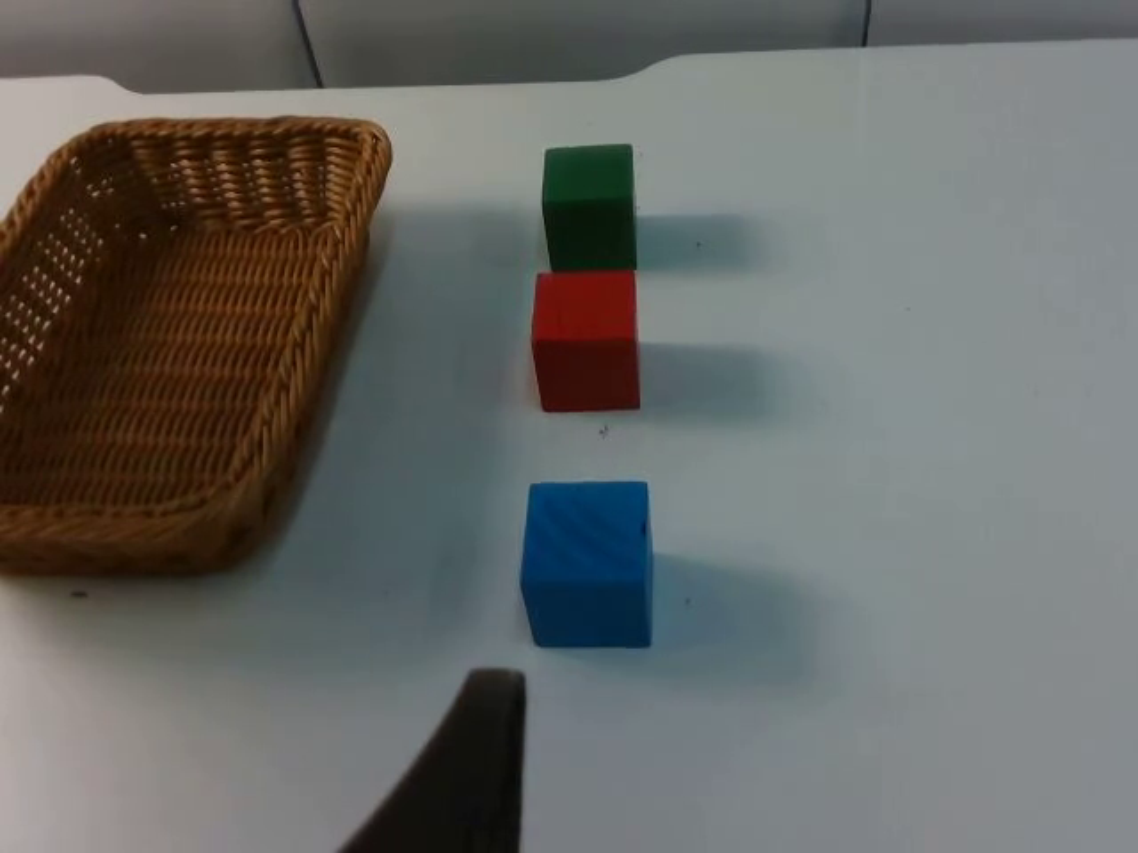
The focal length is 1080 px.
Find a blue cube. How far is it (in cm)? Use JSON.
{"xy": [589, 560], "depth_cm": 41.9}
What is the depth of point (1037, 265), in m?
0.585
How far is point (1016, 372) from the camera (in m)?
0.535
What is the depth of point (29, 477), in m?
0.531
